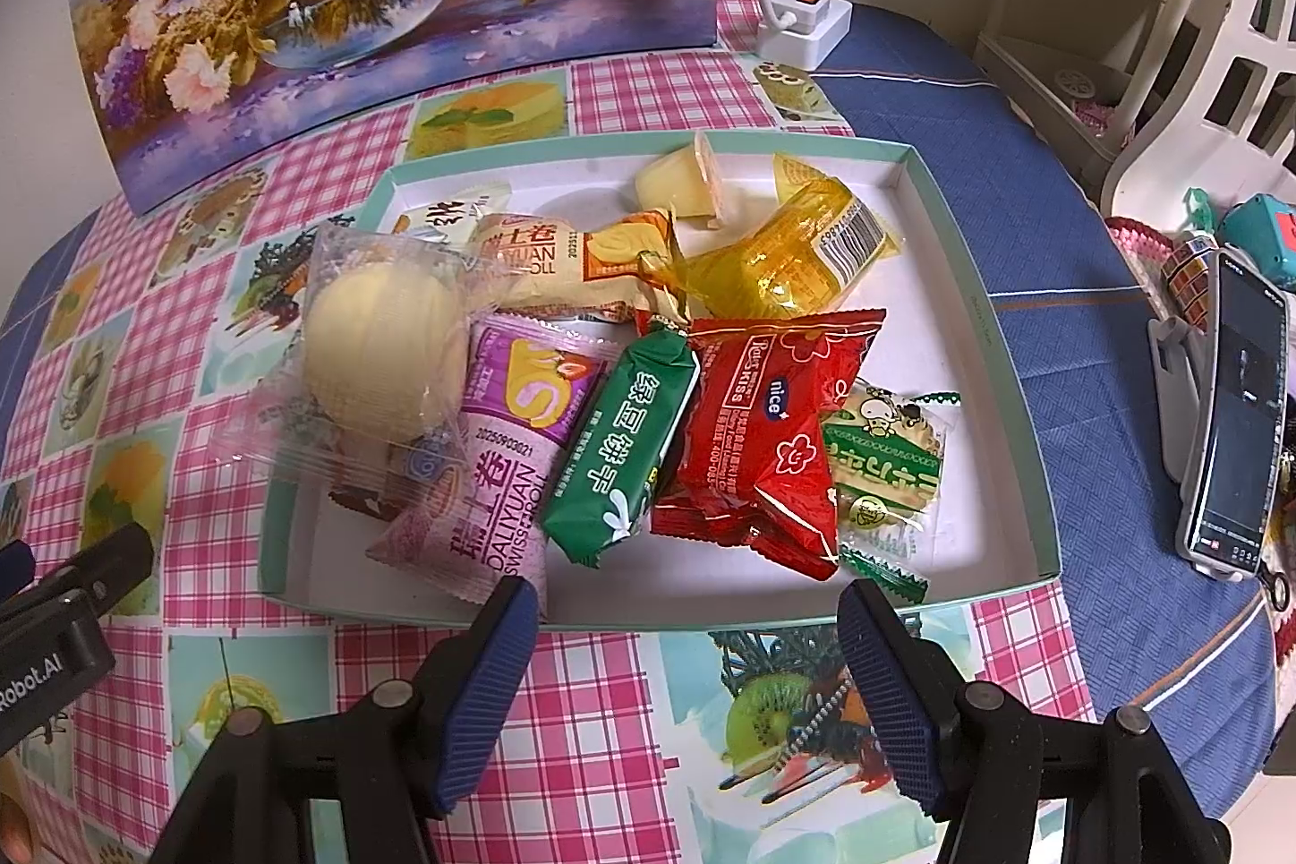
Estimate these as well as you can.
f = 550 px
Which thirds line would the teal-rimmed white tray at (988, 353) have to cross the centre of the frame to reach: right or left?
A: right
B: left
B: left
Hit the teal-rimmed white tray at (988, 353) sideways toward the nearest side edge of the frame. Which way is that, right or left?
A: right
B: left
A: right
